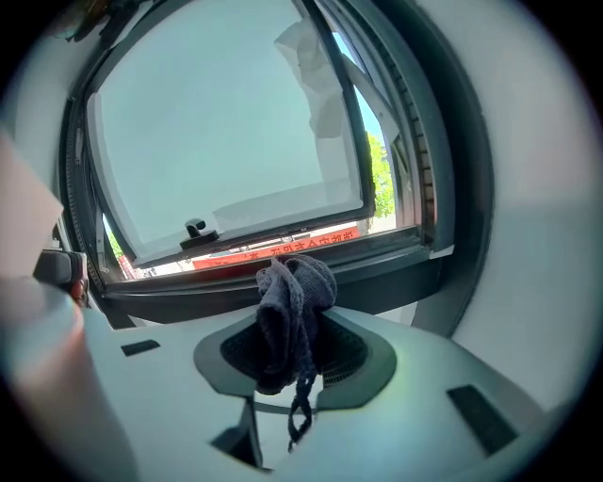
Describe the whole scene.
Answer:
A round fisheye view shows a tilted, pale window panel in a dark frame, with greenery and a red banner visible outside. In front of it, a dark, bunched-up cloth with a dangling cord sits at a dark opening in the pale gripper. Smooth, light-coloured surfaces surround the window.
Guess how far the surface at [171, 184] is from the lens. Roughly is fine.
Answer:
275 millimeters
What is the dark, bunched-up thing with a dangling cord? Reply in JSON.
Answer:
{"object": "cloth"}
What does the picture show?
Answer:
A fisheye view of a dark, crumpled cloth at a pale gripper in front of a tilted window with a dark frame.
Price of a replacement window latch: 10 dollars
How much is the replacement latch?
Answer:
The replacement window latch costs 10 dollars.
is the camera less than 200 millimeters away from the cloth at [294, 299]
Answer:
Yes
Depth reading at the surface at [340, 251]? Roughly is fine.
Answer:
136 millimeters
